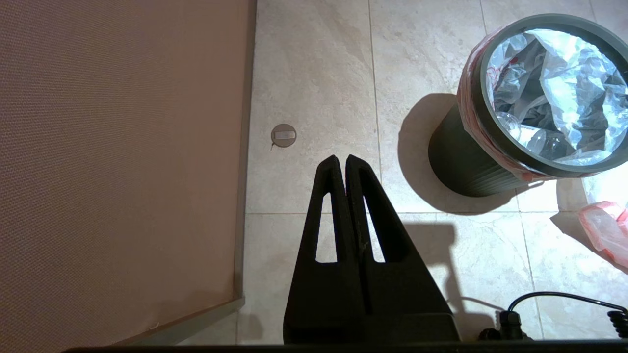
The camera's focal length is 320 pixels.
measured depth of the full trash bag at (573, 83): 53 centimeters.
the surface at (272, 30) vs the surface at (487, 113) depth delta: 38 centimeters.
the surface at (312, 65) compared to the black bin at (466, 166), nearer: The black bin at (466, 166).
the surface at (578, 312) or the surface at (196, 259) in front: The surface at (196, 259).
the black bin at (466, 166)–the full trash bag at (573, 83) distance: 21 centimeters.
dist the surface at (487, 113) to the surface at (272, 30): 59 centimeters.
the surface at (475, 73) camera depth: 47 centimeters.
